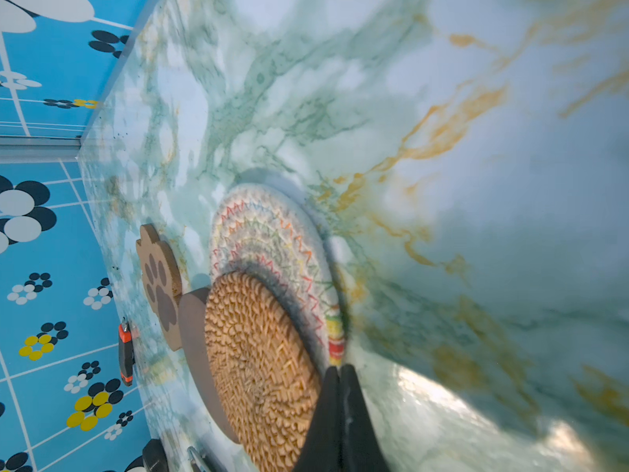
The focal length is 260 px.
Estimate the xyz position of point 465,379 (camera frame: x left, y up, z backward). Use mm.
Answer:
(-46, -41, -77)

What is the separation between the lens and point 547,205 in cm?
5.4

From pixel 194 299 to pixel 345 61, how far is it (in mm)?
180

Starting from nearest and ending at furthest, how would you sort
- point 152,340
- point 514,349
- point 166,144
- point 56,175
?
1. point 514,349
2. point 166,144
3. point 152,340
4. point 56,175

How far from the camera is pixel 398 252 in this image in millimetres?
84

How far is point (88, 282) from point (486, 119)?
2.657 ft

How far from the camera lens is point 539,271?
0.189 ft

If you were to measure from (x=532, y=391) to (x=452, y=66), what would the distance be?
80mm

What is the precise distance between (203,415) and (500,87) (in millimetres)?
360

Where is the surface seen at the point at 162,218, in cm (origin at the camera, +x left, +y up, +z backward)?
(13.7, 1.5, -25.2)

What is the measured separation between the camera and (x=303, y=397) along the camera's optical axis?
0.11 m

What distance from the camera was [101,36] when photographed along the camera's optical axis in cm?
27.4

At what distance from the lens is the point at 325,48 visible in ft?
0.29

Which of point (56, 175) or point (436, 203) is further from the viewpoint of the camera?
point (56, 175)

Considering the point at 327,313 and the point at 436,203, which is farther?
the point at 327,313

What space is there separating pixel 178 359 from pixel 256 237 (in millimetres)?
265

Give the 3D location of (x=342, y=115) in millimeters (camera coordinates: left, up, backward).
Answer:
(-10, 38, -88)

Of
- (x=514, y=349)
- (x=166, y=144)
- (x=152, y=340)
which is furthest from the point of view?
(x=152, y=340)

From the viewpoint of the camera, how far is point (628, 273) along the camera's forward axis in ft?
0.15

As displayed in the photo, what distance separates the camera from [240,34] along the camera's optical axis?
11.7 cm

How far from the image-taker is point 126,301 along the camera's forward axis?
1.649ft

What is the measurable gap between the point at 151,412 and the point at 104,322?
0.23 meters
